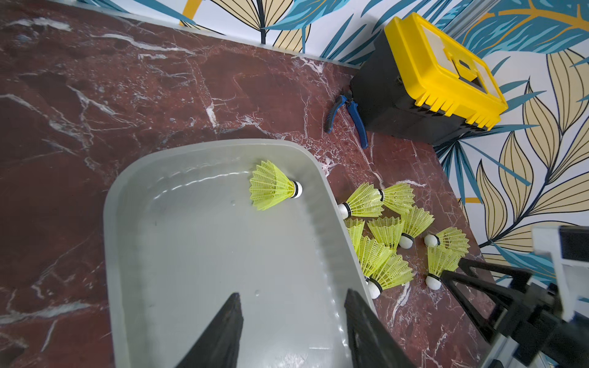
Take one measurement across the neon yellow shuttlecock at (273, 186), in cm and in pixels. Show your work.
Physical span ≈ 5.9 cm
Opposite edges: (264, 161), (279, 202)
Apparent span = sqrt((279 - 264)^2 + (202 - 161)^2) = 44 px
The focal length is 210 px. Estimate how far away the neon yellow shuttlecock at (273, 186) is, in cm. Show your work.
Depth = focal length * physical span / apparent span = 210 * 5.9 / 44 = 28.2 cm
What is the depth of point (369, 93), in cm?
46.9
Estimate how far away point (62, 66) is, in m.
0.256
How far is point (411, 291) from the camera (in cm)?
40.4
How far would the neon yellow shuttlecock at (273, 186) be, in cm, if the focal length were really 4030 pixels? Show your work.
Depth = focal length * physical span / apparent span = 4030 * 5.9 / 44 = 540.4 cm
